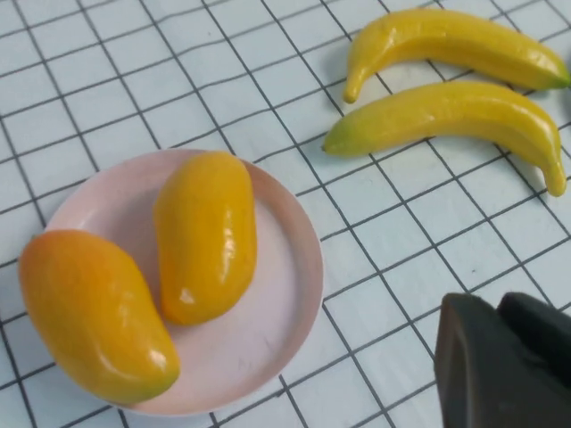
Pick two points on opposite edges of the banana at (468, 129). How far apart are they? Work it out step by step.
Physical size ≈ 14.9 cm
Opposite edges: (356, 109), (561, 146)
Apparent size = √((561 - 356)² + (146 - 109)²) = 208 px
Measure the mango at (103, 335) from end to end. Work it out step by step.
Physical size ≈ 11.0 cm
Opposite edges: (57, 230), (133, 402)
Apparent size = √((133 - 57)² + (402 - 230)²) = 188 px
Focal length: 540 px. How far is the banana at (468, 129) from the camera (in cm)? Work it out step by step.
Distance = focal length × physical size / apparent size = 540 × 14.9 / 208 = 38.7 cm
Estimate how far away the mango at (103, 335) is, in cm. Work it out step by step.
Distance = focal length × physical size / apparent size = 540 × 11.0 / 188 = 31.6 cm
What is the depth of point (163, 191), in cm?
34.7
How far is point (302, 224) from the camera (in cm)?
37.6
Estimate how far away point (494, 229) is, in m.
0.39
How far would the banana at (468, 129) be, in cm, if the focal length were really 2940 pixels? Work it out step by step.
Distance = focal length × physical size / apparent size = 2940 × 14.9 / 208 = 210.6 cm
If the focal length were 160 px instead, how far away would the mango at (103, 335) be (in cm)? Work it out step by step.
Distance = focal length × physical size / apparent size = 160 × 11.0 / 188 = 9.4 cm
